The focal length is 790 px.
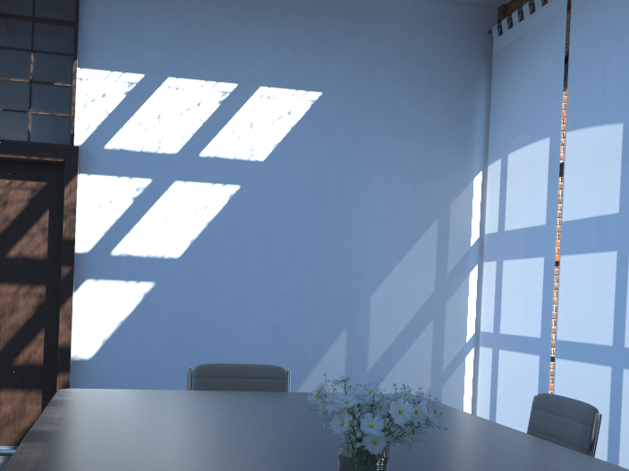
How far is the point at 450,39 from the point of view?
288 inches

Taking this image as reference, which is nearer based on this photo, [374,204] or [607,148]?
[607,148]

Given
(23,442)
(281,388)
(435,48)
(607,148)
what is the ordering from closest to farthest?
(23,442), (281,388), (607,148), (435,48)

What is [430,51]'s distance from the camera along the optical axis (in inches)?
286

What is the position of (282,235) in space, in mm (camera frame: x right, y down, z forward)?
(-277, 3, 6822)

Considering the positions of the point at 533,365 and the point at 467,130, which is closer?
the point at 533,365

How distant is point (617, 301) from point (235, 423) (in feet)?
10.5

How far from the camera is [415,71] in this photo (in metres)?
7.21

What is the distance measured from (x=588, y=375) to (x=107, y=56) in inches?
176

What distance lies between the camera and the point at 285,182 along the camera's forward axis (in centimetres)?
686

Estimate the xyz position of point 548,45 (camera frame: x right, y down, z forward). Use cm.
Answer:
(181, -146, 631)

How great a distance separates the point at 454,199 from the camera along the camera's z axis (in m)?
7.21

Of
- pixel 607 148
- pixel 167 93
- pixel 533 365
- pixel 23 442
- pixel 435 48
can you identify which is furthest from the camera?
pixel 435 48

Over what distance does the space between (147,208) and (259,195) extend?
0.94 meters

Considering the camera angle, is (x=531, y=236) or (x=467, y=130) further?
(x=467, y=130)

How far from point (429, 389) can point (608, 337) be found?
7.08 ft

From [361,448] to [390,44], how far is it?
583 cm

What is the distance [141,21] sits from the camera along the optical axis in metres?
6.67

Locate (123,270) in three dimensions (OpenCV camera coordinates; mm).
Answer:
(-1573, 287, 6490)

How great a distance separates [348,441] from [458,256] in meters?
5.55

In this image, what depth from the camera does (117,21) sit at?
6.63 meters

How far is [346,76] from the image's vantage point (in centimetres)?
705

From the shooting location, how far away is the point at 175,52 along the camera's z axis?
672 cm
